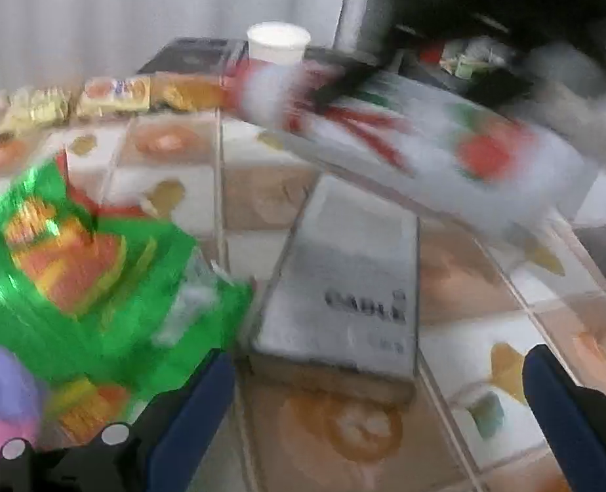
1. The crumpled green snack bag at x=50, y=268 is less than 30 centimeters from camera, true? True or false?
true
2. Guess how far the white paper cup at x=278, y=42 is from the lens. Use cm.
41.2 centimeters
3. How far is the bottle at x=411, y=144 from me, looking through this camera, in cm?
16.2 centimeters
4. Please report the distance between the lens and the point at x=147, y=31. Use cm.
94.7 centimeters
